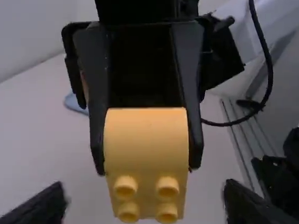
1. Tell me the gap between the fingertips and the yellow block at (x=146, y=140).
3.5 cm.
